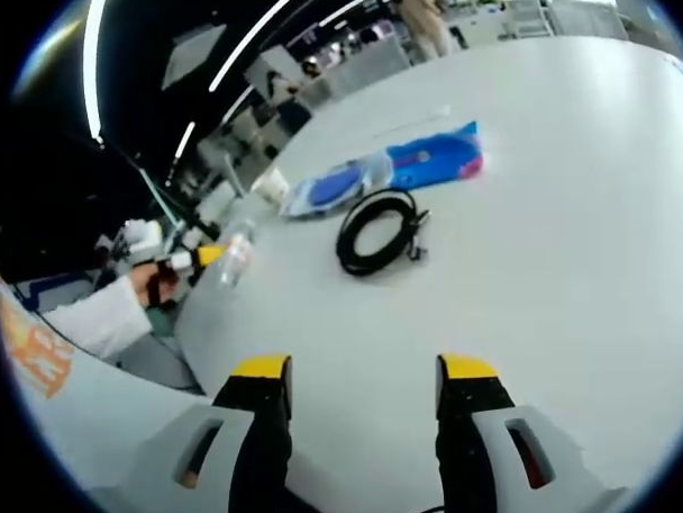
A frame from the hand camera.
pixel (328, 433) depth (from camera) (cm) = 16
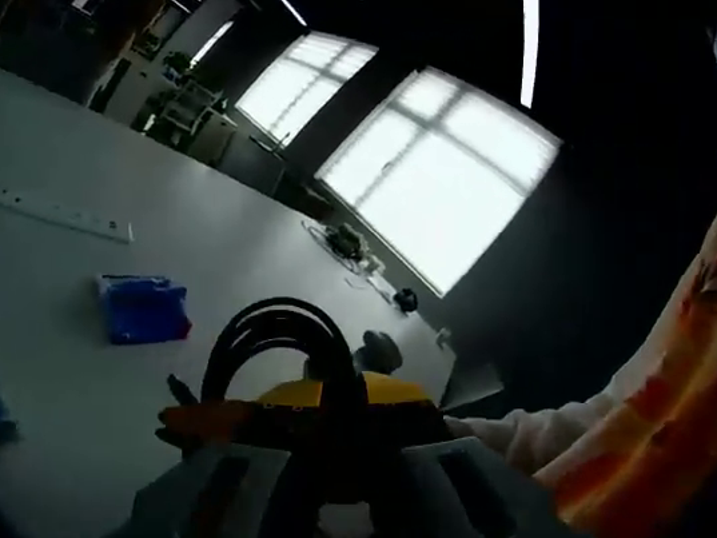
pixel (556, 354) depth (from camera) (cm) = 169
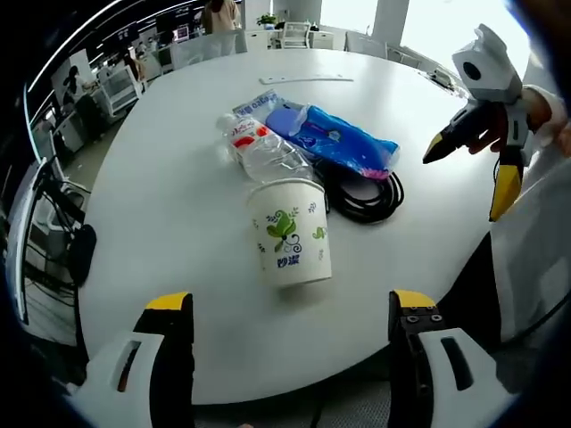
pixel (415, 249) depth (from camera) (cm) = 19
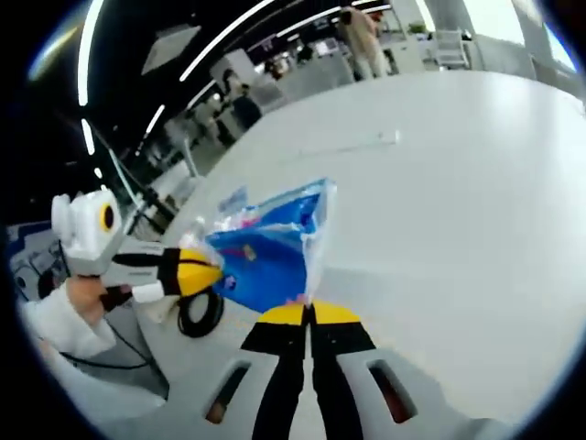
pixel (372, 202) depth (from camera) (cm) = 27
